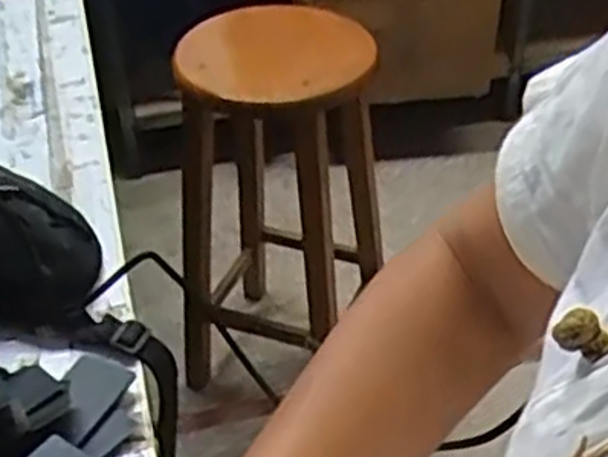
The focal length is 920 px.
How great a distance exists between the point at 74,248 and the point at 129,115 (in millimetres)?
1365

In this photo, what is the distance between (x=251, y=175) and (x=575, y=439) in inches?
58.19

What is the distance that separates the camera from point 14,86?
0.94 meters

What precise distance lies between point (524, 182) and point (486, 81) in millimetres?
1806

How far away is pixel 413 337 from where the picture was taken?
16.22 inches

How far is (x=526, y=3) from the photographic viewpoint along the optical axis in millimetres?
2143

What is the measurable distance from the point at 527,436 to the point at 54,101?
2.431ft

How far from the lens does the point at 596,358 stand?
0.842 feet

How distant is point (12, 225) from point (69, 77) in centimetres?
31.6

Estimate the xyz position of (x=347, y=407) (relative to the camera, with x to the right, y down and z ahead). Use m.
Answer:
(0.019, 0.078, 0.393)

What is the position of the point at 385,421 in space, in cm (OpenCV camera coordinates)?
(3.7, 8.6, 40.5)

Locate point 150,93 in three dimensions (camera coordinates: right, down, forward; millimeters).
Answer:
(-338, -293, 2053)

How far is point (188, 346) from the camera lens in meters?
1.61

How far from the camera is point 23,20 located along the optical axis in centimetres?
107.3

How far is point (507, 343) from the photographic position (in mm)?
431

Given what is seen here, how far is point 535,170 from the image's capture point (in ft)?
1.18

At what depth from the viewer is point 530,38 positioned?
7.231 ft
